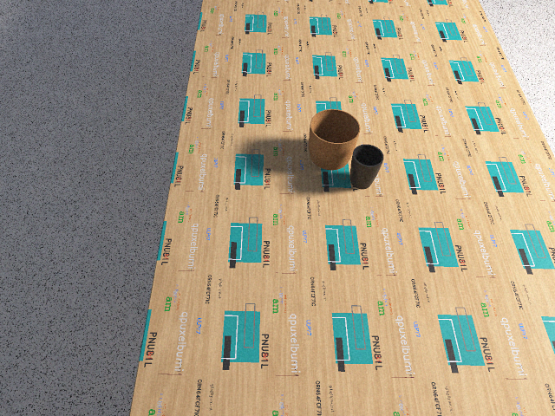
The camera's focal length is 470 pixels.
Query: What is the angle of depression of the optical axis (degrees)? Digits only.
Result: 53
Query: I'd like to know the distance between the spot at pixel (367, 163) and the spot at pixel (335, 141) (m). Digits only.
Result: 0.11
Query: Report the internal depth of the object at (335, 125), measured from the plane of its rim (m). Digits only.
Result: 0.08
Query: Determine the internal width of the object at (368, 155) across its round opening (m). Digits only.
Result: 0.05
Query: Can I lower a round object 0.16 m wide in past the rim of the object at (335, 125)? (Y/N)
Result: N
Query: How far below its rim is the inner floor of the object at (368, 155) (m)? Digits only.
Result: 0.07
